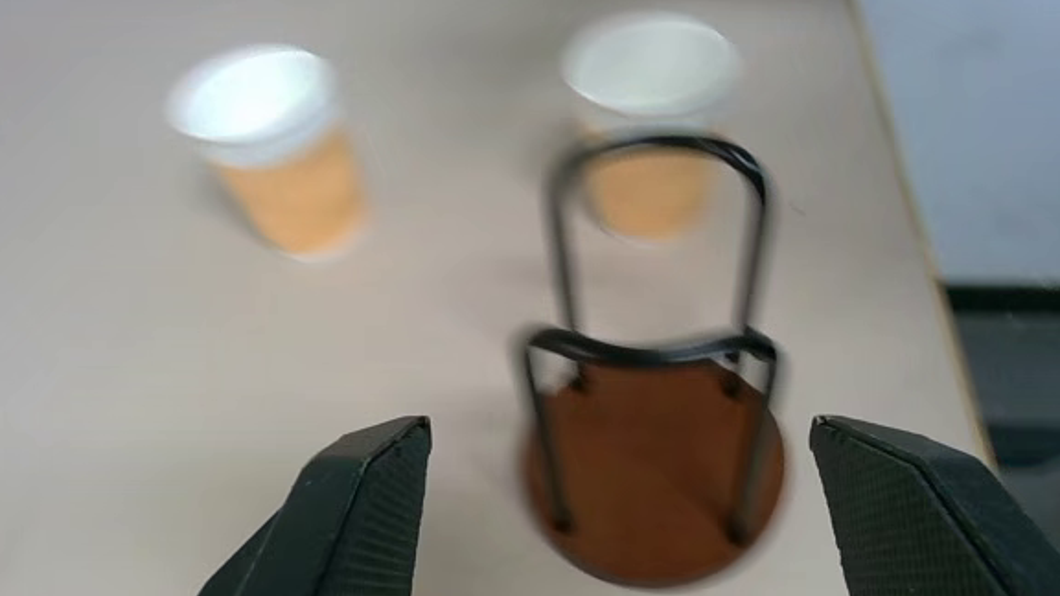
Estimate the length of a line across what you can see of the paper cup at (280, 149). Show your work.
Real size ≈ 6.9 cm
Endpoints: (229, 190), (340, 102)
Apparent size = √((340 - 229)² + (190 - 102)²) = 142 px
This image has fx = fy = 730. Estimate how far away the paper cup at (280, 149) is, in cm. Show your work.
Distance from the camera = focal length · real size / apparent size = 730 · 6.9 / 142 = 35.5 cm
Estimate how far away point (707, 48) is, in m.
0.314
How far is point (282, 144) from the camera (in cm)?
32.5
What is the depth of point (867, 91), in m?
0.408
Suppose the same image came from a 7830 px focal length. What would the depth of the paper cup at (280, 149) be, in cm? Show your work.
Distance from the camera = focal length · real size / apparent size = 7830 · 6.9 / 142 = 380.5 cm
